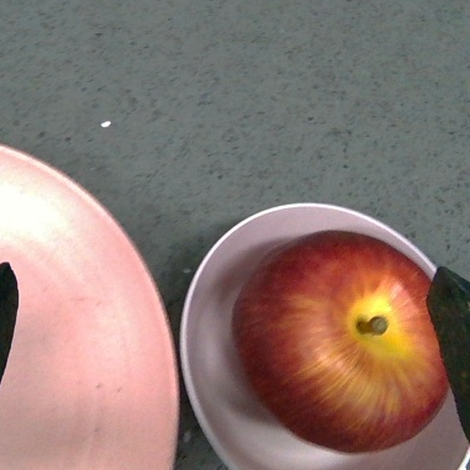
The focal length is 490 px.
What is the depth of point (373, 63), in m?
0.33
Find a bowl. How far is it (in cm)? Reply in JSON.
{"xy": [257, 448], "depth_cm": 18.5}
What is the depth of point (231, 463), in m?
0.17
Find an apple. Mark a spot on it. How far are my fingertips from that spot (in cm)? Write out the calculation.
Where the fingertips would meet: pixel (222, 283), depth: about 10.2 cm
Apple: pixel (334, 334), depth: about 16.2 cm
Forward = object depth - fingertip depth = 16.2 - 10.2 = 6.0 cm
Right of the fingertips: about 4.3 cm
Down from the fingertips: about 2.8 cm
Distance = sqrt(forward^2 + right^2 + down^2) = sqrt(6.0^2 + 4.3^2 + 2.8^2) = 7.9 cm
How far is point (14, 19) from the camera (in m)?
0.30
